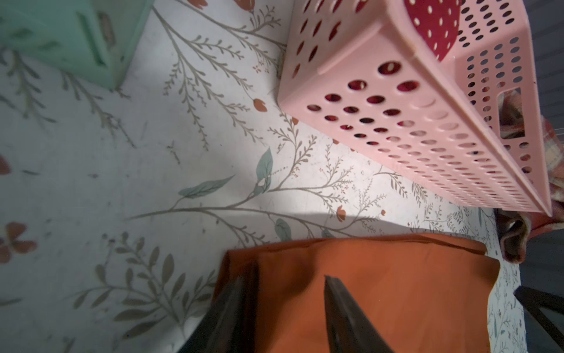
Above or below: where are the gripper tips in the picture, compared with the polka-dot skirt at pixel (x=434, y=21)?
below

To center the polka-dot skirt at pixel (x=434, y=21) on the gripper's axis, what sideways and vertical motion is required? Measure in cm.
right 8.1 centimeters, up 10.9 centimeters

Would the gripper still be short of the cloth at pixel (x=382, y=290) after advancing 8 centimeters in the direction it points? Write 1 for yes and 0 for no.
0

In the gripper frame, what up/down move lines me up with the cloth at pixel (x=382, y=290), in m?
down 0.069 meters

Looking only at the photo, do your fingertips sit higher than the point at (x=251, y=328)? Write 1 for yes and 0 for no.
1

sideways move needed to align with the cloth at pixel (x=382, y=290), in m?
right 0.086 meters

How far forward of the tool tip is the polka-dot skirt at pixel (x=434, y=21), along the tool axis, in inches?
around 2.6 inches

